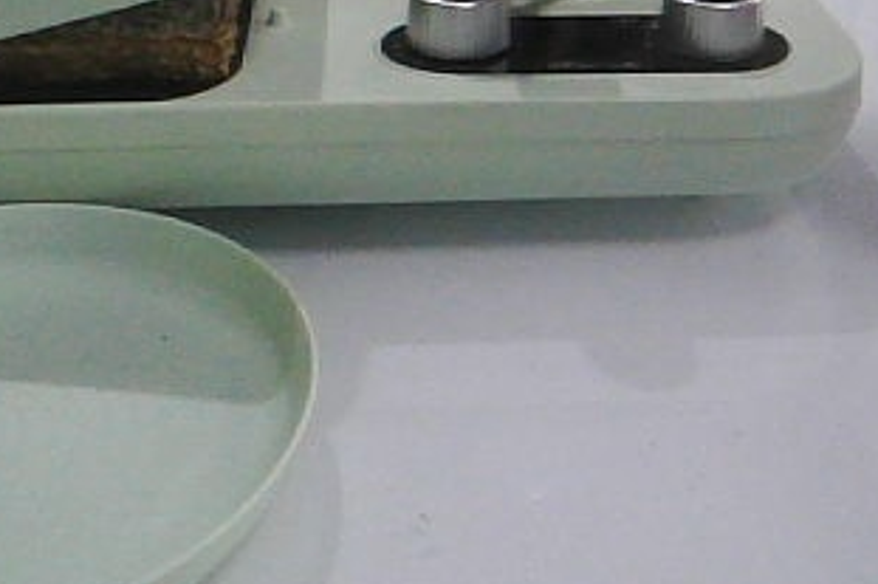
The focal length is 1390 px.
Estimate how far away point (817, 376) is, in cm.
39.6
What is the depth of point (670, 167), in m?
0.43
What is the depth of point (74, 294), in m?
0.42
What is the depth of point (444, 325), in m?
0.42
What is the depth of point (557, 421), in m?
0.38
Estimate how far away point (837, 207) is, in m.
0.49
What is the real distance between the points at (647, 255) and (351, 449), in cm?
13.6
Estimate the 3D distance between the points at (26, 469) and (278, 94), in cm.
13.8
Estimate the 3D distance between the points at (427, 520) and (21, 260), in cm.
16.4
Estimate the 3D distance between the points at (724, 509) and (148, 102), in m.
0.20
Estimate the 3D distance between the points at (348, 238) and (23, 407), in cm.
13.5
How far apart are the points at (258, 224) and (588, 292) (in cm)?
11.8
